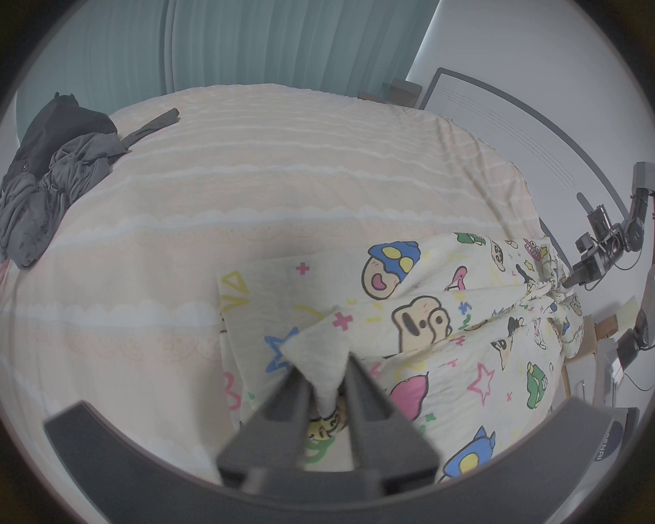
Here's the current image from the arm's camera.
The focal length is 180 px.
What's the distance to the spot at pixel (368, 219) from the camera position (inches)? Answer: 6.1
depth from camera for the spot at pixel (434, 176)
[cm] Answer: 28.9
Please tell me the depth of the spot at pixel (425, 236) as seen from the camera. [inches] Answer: 6.5
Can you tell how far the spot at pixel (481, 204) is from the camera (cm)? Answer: 28.9
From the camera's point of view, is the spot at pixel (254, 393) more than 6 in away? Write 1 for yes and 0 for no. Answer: 0
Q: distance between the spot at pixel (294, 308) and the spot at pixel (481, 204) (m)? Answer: 0.422
